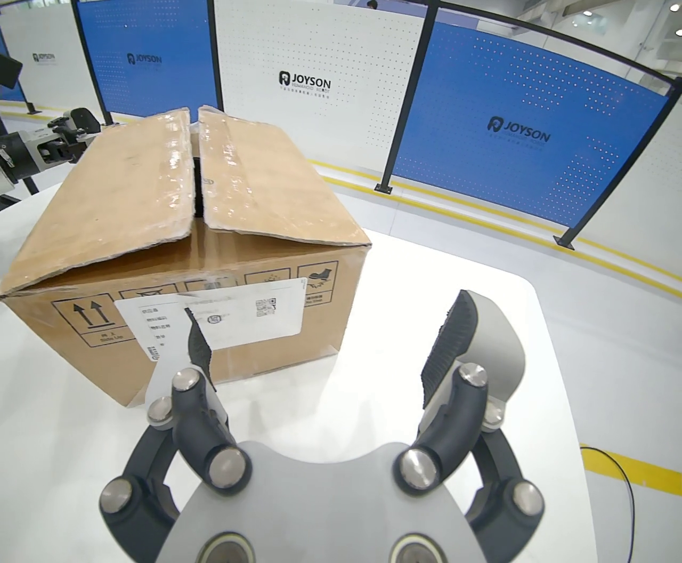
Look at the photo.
How far is point (153, 98) from where the picture was taken? Measure in cm. Digits only.
214.3
Under 100 cm from the camera, point (427, 209)?
no
At what distance from the camera does the white label at (224, 311) appear? Measure in cm. Digits only.
20.8
In this image, is point (387, 286) over 30 cm away from the camera?
yes
